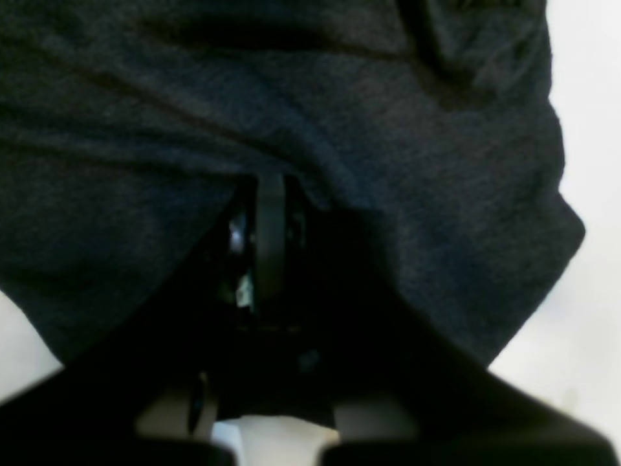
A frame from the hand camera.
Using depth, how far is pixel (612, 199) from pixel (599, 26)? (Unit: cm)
4.7 cm
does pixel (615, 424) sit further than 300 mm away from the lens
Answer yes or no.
no
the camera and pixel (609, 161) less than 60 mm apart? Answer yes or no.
no
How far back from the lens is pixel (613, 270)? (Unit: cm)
The depth is 11.4 cm.
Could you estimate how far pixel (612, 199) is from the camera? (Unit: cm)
It's about 10.9 cm away.
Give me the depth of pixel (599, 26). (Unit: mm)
It's 99 mm away.
